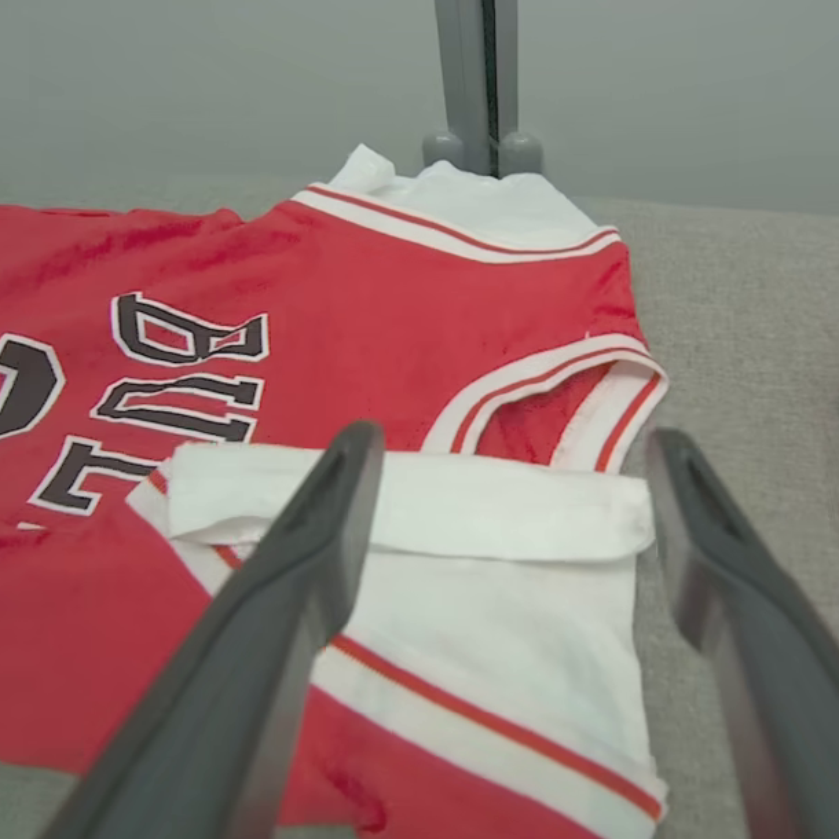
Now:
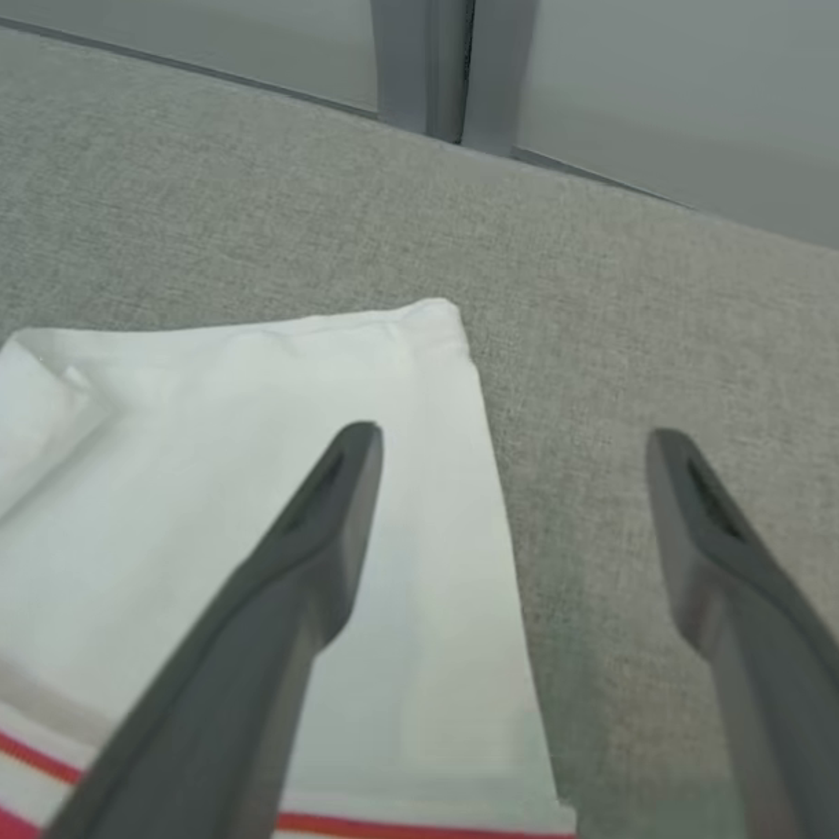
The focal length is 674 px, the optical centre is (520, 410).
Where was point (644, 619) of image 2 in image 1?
[682, 327]
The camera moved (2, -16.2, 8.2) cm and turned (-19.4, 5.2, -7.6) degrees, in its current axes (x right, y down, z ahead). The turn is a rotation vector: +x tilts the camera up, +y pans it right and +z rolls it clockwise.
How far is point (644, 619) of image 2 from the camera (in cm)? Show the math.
Match in image 1: (682, 327)
Lens distortion: small
Corrected for the turn = (682, 327) rotated by (19.4, -5.2, 7.6) degrees = (657, 101)
Shift in y = 101 − 619 = -518 px
Pixels from centre = 101 − 410 = -309 px
Depth = (focal length × move down − pixels from centre × move ahead) ÷ shift = (674 × (-16.2) − (-309) × 8.2) ÷ (-518) = (-10918.8 − (-2533.8)) ÷ (-518) = -8385 ÷ (-518) = 16.2 cm
